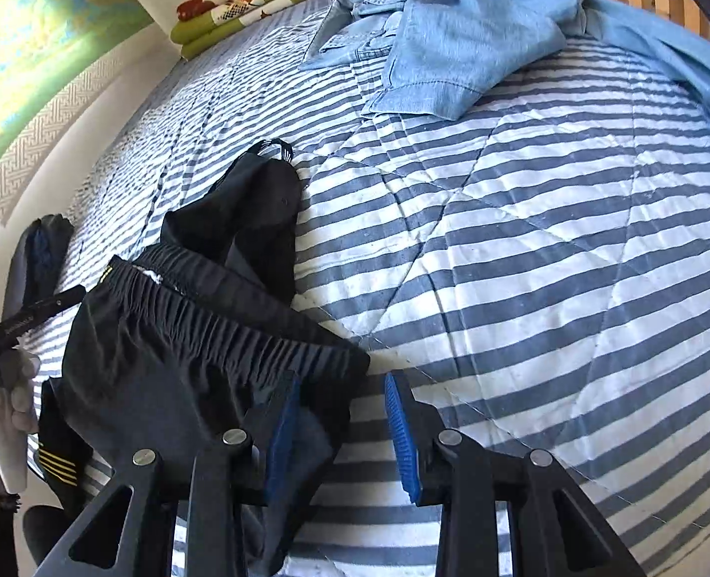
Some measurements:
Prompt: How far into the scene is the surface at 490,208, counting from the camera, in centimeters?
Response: approximately 15.0 cm

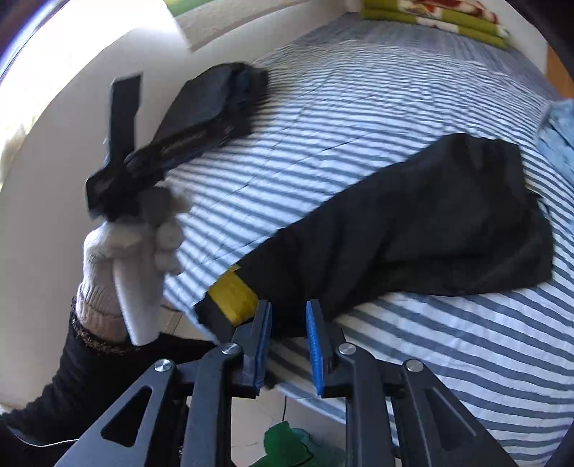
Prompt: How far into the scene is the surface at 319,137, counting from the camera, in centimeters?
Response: approximately 33.5 cm

